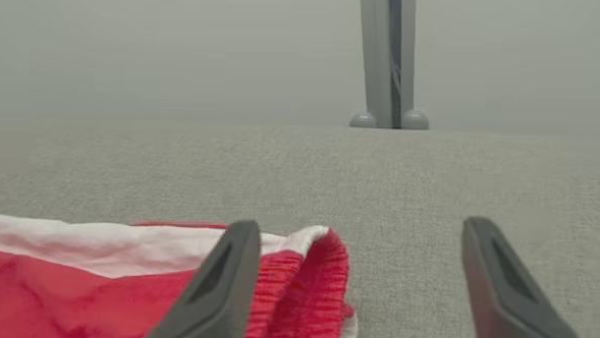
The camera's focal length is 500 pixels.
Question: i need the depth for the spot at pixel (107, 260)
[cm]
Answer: 25 centimeters

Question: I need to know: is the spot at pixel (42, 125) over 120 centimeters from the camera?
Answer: Nope

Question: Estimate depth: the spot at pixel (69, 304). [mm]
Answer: 218 millimeters

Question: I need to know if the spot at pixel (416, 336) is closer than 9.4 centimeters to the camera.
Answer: Nope

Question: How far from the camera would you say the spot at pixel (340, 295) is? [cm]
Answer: 19 centimeters

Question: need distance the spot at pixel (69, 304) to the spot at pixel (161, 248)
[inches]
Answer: 2 inches

